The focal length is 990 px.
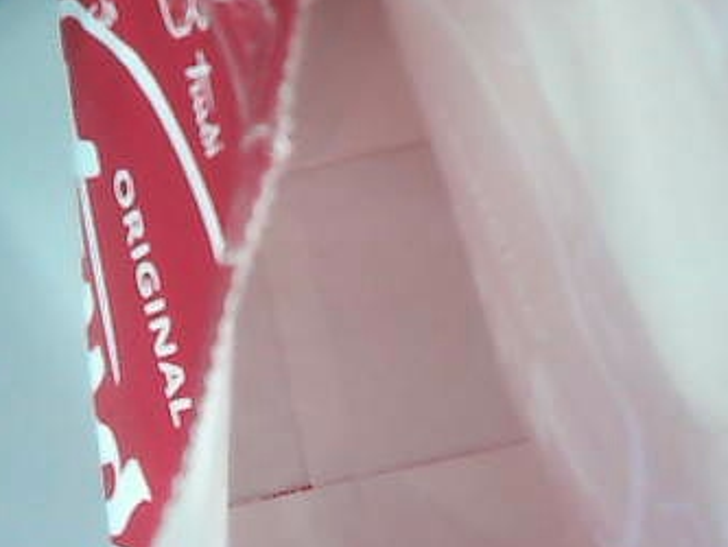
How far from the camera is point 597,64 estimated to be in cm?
35.4

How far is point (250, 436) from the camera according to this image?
0.33m

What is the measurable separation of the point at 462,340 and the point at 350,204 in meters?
0.06

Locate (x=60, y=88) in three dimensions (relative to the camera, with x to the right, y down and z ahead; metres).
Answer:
(-0.105, -0.064, 0.333)

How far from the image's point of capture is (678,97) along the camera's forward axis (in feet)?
1.17

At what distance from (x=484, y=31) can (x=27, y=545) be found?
0.760 ft

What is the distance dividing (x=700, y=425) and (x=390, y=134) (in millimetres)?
140

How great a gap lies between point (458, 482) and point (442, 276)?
0.07 metres

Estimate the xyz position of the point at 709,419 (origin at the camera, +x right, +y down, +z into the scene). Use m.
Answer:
(0.112, 0.047, 0.341)

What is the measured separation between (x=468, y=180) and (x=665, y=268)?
7.2 cm

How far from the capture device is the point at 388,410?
33.5cm

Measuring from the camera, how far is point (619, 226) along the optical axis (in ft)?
1.14

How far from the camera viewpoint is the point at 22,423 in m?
0.32

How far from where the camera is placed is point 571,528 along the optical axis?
0.34 metres

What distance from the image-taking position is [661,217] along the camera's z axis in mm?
350

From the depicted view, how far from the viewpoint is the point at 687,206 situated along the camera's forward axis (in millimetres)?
351

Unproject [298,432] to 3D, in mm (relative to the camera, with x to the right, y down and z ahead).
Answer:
(-22, 52, 330)

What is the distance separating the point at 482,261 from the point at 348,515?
0.314 feet
